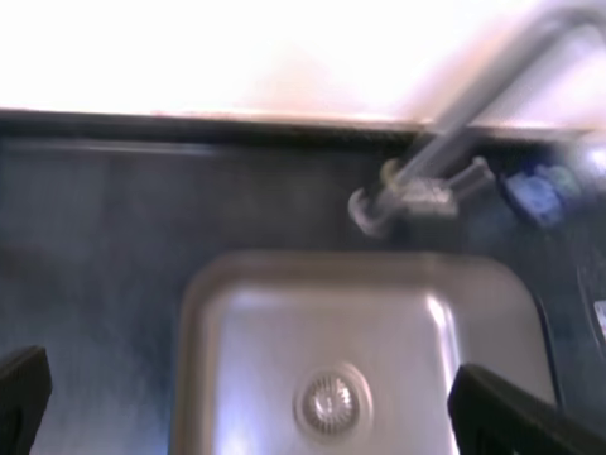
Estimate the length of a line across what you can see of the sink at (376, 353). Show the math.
Actual span ≈ 42.3 cm
Edge pixels: (178, 353), (547, 353)
Span in pixels = 547 - 178 = 369 px
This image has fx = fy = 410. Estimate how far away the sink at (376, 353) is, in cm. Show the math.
Depth = focal length * actual span / span in pixels = 410 * 42.3 / 369 = 47.0 cm
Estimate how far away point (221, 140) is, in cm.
50.5
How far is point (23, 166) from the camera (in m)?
0.490
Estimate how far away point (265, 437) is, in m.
0.424
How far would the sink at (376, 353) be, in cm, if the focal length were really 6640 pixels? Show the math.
Depth = focal length * actual span / span in pixels = 6640 * 42.3 / 369 = 761.2 cm
